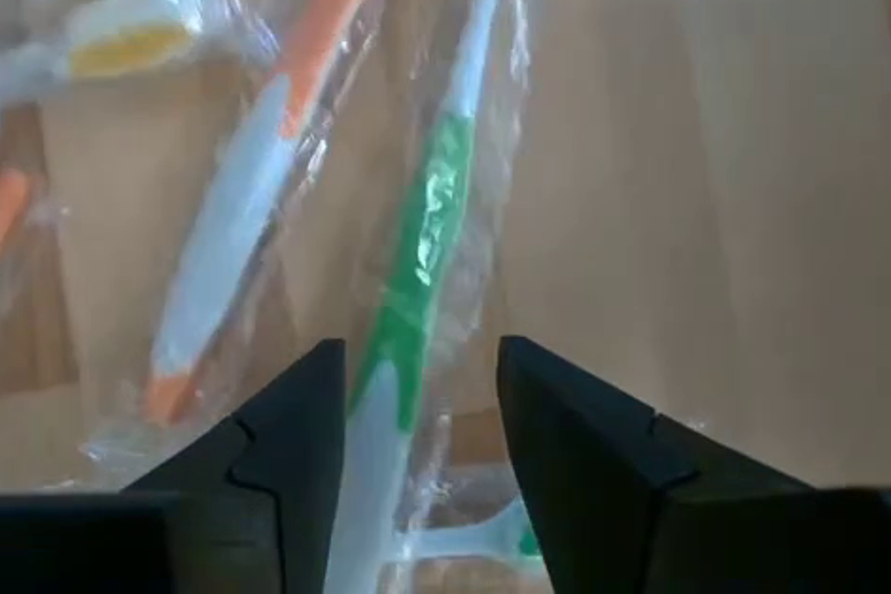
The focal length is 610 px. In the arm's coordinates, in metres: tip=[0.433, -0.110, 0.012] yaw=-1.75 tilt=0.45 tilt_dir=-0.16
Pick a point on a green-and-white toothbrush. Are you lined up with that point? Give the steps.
Green-and-white toothbrush: at (422, 254)
Where the gripper would land: (426, 352)
Gap right in the image ≈ 0.000 m
Gap up in the image ≈ 0.019 m
Image right, in the arm's axes = (cos(yaw), sin(yaw)) = (cos(-1.75), sin(-1.75)) = (-0.178, -0.984)
Image up, in the arm's axes = (-sin(yaw), cos(yaw)) = (0.984, -0.178)
Move = gap right × image right + gap up × image up = 0.000 × (-0.178, -0.984) + 0.019 × (0.984, -0.178) = (0.019, -0.003) m
Goal = tip + move = (0.433, -0.110) + (0.019, -0.003) = (0.452, -0.113) m
Distance to move = √(0.019² + (-0.003)²) = 0.019 m
Lined up (within 0.02 m)? 0.019 < 0.02, so yes
